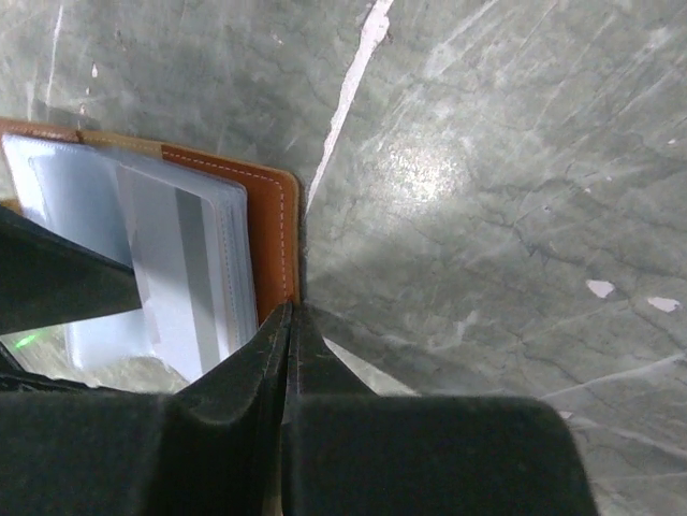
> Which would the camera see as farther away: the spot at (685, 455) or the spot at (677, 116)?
The spot at (685, 455)
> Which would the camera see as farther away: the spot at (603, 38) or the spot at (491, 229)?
The spot at (491, 229)
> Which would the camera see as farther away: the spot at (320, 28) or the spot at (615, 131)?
The spot at (320, 28)
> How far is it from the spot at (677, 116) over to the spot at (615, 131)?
About 0.4 inches
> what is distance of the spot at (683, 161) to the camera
About 3.3 inches
